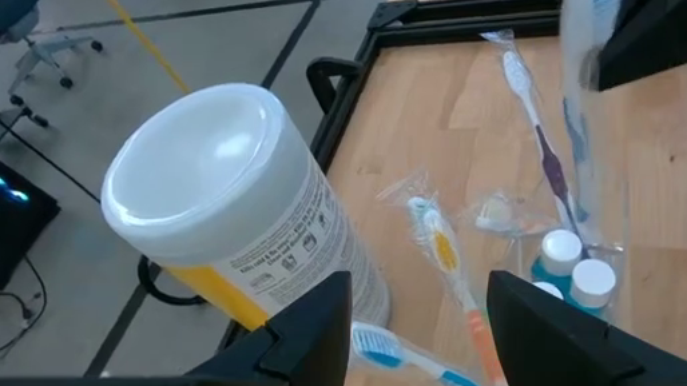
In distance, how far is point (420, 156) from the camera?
1.507ft

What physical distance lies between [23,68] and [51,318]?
86.01 inches

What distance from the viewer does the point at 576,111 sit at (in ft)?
0.609

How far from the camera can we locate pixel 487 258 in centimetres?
36.2

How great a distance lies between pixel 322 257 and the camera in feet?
0.827

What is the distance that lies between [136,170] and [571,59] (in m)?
0.214

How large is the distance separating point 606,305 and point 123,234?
0.850 feet

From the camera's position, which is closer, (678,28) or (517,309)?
(517,309)

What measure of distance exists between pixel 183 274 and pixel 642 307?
0.311m

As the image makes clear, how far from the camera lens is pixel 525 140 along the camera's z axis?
42.5 cm

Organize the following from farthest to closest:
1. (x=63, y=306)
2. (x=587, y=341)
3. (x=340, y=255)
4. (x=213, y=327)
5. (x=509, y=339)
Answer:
(x=63, y=306) > (x=213, y=327) > (x=340, y=255) > (x=509, y=339) > (x=587, y=341)

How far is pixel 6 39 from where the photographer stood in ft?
9.291

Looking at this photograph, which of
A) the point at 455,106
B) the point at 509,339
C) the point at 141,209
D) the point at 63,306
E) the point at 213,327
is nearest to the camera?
the point at 509,339

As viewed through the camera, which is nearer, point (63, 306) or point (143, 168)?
point (143, 168)

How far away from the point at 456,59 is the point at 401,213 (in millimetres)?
235

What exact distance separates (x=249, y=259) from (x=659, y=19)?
210mm

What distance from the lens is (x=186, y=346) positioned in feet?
4.675

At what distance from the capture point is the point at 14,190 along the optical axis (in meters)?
2.030

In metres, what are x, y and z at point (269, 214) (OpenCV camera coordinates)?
(-0.035, 0.011, 0.212)

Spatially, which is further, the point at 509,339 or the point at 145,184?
the point at 145,184

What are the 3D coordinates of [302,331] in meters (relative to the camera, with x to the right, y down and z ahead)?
(-0.007, 0.023, 0.072)

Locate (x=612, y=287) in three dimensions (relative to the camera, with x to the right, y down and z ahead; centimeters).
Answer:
(14.9, 5.3, 22.6)

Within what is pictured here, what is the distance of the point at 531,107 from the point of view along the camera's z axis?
285 millimetres
